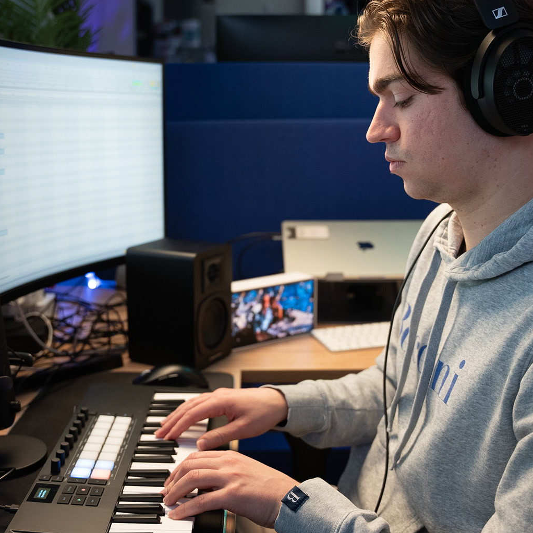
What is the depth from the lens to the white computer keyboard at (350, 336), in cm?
129.4
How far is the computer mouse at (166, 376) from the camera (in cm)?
105.1
